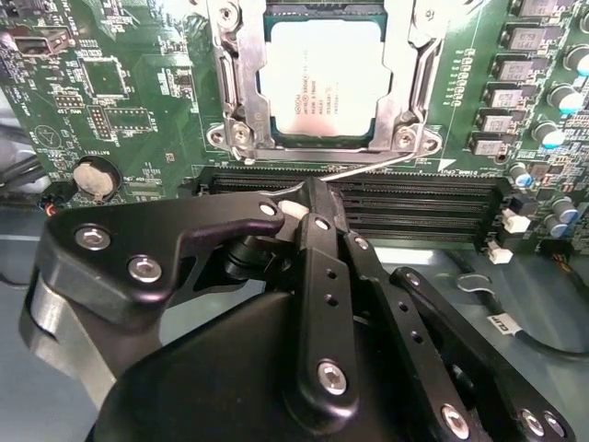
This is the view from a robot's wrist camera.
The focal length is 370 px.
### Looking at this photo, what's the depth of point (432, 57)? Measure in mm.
133 millimeters, roughly.

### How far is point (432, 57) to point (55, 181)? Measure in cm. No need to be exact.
19 centimeters or so.

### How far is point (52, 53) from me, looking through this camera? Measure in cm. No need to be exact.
It's roughly 14 centimeters from the lens.

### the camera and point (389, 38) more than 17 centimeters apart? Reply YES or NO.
NO.

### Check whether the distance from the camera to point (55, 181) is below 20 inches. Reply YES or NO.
YES.

